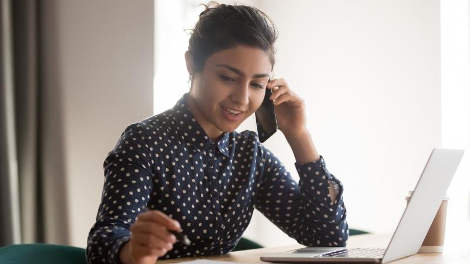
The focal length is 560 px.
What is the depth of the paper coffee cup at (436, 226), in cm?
132.3
